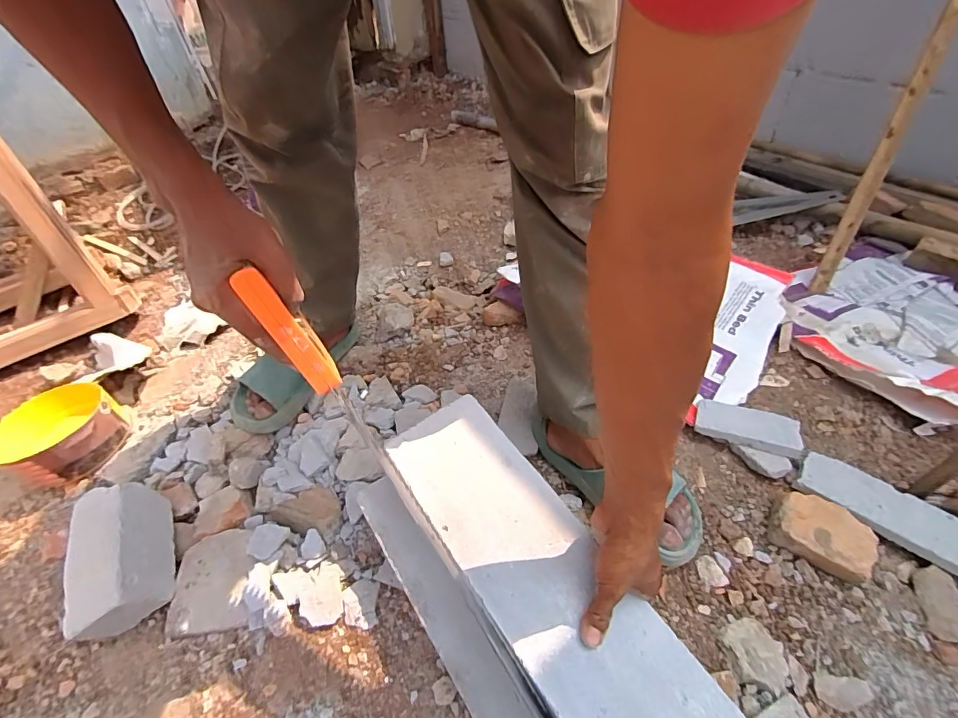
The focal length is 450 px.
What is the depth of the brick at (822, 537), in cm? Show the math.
Opposite edges: (772, 508), (877, 561)
Physical span ≈ 15.7 cm
Apparent span = sqrt((877 - 772)^2 + (561 - 508)^2) = 118 px
Depth = focal length * physical span / apparent span = 450 * 15.7 / 118 = 59.9 cm
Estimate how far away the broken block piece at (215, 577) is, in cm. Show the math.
Opposite edges: (210, 536), (210, 633)
Physical span ≈ 13.6 cm
Apparent span = 633 - 536 = 97 px
Depth = focal length * physical span / apparent span = 450 * 13.6 / 97 = 63.1 cm
